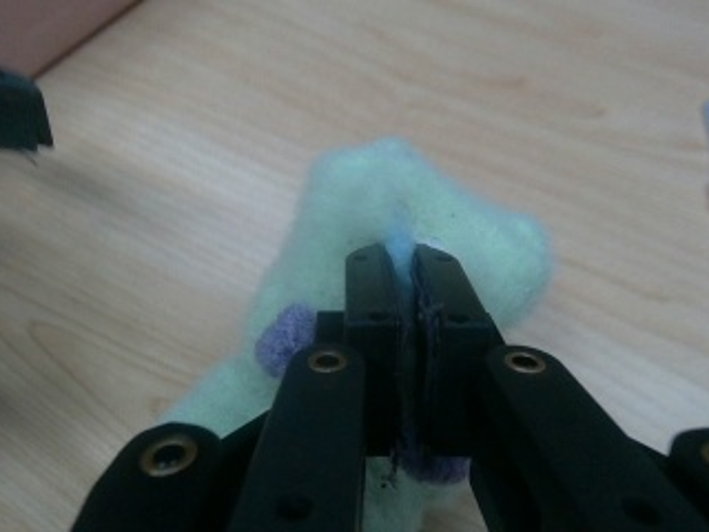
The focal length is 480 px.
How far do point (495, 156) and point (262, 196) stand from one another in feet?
0.357

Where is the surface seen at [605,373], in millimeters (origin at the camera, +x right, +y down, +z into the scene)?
(90, 39, 174)

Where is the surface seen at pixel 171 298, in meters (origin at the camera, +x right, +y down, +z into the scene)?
(-0.071, 0.012, 0.185)

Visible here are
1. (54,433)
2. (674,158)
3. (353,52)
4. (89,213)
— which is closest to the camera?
(54,433)

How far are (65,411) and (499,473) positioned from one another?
6.09 inches

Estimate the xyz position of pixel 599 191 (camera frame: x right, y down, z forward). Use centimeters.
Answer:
(11.0, -3.3, 21.6)

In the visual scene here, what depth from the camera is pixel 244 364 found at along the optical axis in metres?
0.162

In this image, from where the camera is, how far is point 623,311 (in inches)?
7.34

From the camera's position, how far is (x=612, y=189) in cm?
21.7

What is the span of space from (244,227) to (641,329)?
0.161 metres

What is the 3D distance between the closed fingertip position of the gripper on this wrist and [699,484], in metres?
0.069

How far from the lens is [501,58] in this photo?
0.861ft

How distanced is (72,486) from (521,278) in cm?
16.3

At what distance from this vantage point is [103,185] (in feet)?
0.694

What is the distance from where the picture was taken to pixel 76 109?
0.771 feet

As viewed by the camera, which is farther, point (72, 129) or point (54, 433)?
point (72, 129)

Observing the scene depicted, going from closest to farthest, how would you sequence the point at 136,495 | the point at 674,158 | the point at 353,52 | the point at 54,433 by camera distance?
the point at 136,495 < the point at 54,433 < the point at 674,158 < the point at 353,52

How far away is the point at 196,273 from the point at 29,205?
85mm

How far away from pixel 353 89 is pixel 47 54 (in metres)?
0.157

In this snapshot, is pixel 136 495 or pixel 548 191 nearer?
pixel 136 495

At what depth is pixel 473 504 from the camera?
0.145 m

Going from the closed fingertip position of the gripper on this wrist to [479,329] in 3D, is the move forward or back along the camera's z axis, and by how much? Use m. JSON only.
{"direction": "back", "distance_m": 0.039}

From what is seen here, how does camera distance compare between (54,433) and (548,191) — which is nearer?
(54,433)

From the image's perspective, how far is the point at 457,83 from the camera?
251 millimetres

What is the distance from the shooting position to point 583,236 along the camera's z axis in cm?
20.4

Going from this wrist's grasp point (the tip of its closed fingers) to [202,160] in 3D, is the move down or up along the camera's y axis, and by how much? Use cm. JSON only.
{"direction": "up", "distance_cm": 5.5}

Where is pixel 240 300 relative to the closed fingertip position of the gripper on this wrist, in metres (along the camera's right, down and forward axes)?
(-0.052, 0.007, 0.073)
